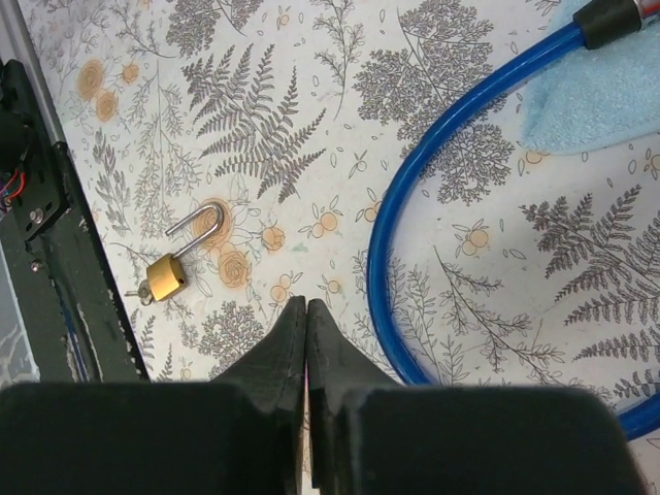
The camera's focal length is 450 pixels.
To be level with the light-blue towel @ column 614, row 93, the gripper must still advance 0.113 meters.
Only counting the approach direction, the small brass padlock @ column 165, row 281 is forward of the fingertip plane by 0.121 meters.
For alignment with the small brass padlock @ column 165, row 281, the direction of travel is left.
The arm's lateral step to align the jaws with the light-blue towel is 0.147 meters to the right.
